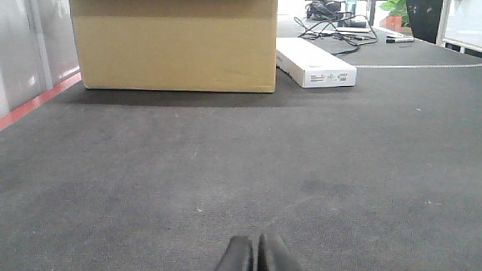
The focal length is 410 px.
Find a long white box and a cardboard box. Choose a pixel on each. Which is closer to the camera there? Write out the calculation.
Long white box: pixel (312, 67), depth ≈ 105.0 cm
Cardboard box: pixel (151, 33), depth ≈ 91.8 cm
Depths: 91.8 < 105.0
Answer: cardboard box
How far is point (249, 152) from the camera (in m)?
0.645
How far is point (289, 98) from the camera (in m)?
0.934
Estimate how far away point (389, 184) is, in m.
0.548
